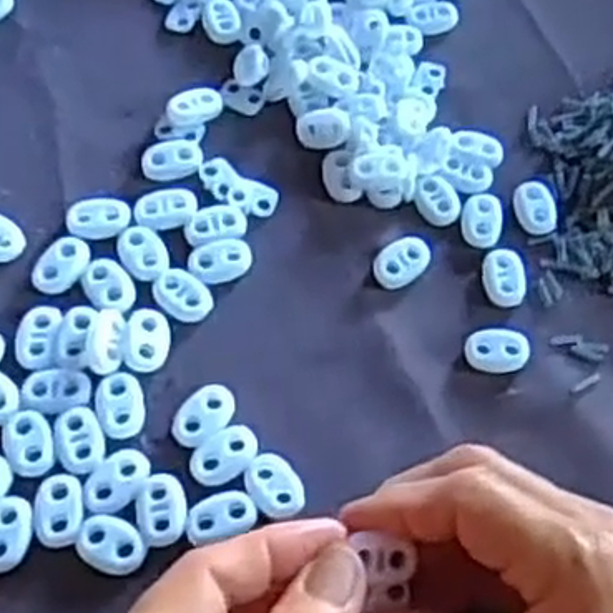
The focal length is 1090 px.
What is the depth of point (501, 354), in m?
0.38
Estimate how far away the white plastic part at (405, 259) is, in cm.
39.9
